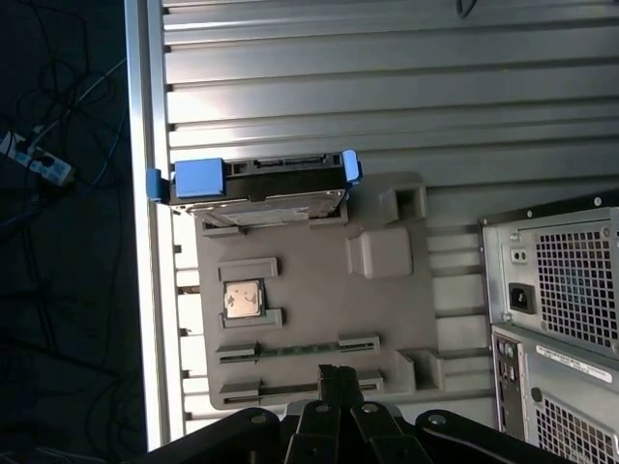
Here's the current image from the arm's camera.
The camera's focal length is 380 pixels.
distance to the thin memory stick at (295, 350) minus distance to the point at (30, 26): -0.85 m
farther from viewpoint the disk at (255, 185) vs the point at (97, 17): the point at (97, 17)
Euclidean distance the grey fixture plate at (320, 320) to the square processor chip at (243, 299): 0.07 m
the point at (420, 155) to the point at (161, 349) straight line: 0.31 m
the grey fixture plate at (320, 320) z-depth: 0.36 m
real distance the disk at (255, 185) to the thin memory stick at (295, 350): 0.19 m
